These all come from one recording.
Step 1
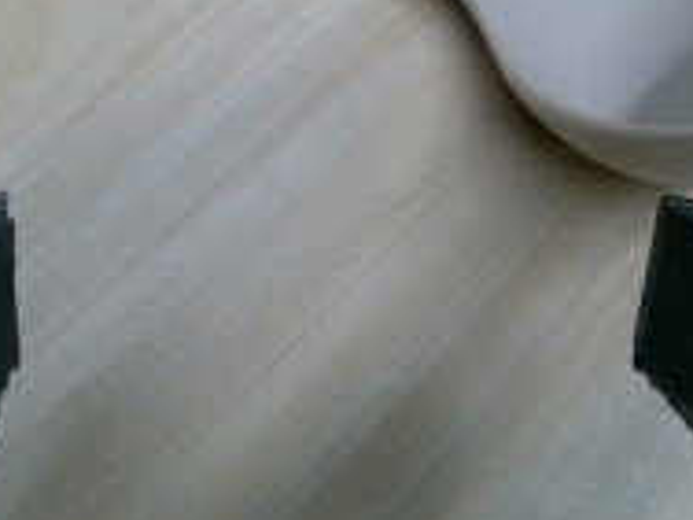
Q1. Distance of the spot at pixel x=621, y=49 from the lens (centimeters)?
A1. Somewhere near 16.4 centimetres.

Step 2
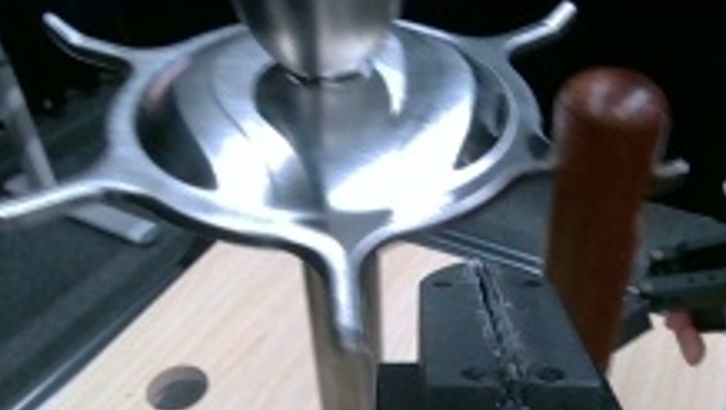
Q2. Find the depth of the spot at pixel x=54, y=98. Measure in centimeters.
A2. That's 244.4 centimetres.

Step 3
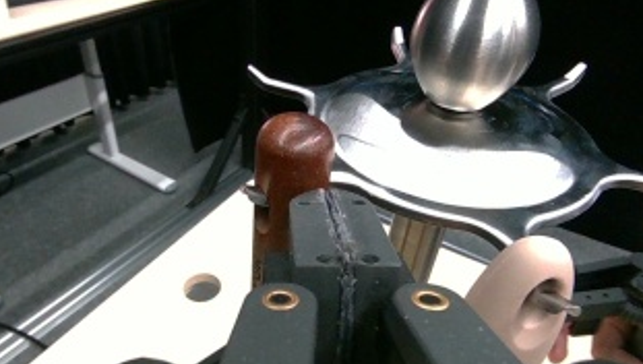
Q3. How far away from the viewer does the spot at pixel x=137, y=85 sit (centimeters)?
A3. 240.4 centimetres.

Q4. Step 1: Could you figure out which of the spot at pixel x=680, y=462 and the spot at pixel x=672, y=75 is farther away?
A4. The spot at pixel x=672, y=75 is further away.

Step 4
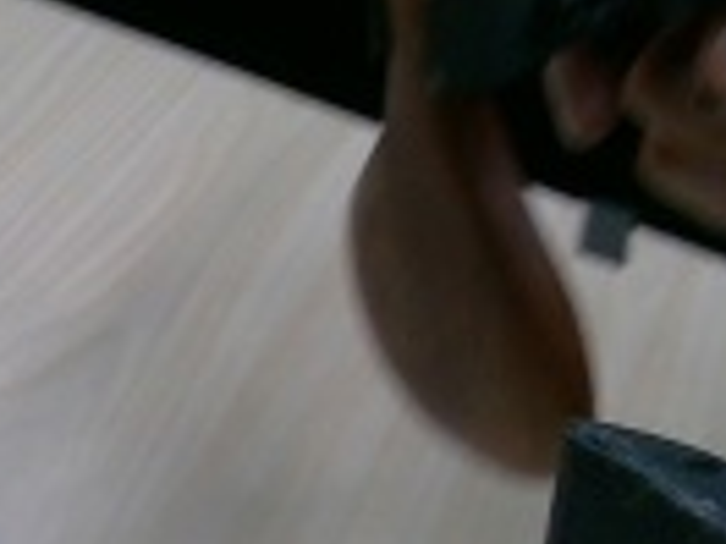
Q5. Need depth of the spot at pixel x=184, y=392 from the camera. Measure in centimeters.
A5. About 42.5 centimetres.

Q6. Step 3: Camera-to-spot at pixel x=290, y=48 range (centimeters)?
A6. 173.8 centimetres.

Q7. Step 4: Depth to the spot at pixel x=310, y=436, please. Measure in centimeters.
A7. The camera is 42.8 centimetres from the spot at pixel x=310, y=436.

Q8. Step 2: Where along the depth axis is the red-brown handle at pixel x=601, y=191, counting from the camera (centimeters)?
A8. 13.4 centimetres from the camera.

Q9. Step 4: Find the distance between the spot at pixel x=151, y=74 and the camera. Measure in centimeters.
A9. Depth: 59.4 centimetres.

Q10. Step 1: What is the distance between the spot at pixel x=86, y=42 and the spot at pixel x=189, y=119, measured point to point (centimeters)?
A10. About 2.6 centimetres apart.

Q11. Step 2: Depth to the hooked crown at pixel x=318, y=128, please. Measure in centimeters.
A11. 13.2 centimetres.

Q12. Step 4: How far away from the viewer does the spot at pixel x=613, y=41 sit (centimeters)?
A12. I'd say 27.4 centimetres.

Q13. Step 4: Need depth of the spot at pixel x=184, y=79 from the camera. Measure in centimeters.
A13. It's roughly 60.0 centimetres from the lens.

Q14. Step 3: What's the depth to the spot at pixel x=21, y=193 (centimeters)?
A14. Depth: 170.4 centimetres.

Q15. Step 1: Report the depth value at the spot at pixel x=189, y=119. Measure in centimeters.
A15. 14.3 centimetres, roughly.

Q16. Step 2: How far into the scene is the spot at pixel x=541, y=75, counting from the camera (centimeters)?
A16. 159.2 centimetres.

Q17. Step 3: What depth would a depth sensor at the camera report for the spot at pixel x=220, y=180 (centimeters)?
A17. The spot at pixel x=220, y=180 sits about 187.8 centimetres away.

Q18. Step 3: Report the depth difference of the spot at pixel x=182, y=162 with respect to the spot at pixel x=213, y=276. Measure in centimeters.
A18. By about 139.3 centimetres.

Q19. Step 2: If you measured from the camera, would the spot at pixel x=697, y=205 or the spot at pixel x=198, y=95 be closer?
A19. It's the spot at pixel x=198, y=95.

